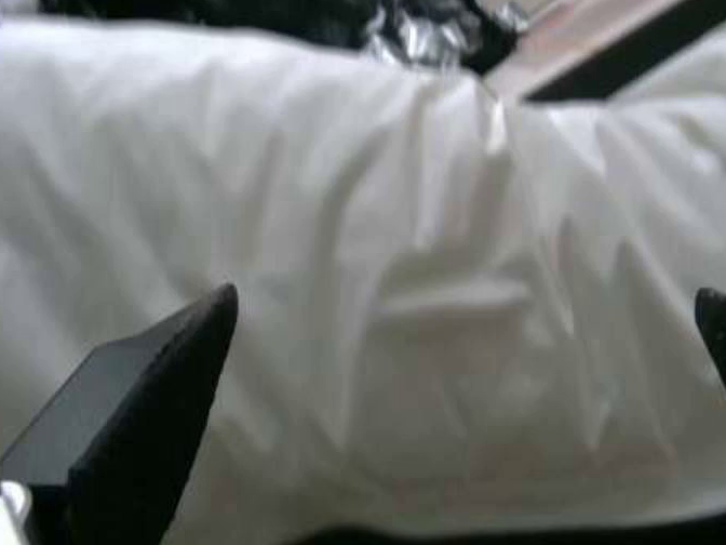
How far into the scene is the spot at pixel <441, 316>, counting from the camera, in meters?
That's 0.33 meters.

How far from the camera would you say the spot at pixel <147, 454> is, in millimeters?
Roughly 91 millimeters.

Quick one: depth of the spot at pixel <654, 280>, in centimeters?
Close to 33 centimeters.

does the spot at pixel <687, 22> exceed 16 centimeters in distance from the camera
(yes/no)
Yes

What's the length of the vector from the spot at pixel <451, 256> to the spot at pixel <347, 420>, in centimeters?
approx 10 centimeters

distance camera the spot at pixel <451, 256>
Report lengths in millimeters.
I'd estimate 333 millimeters.

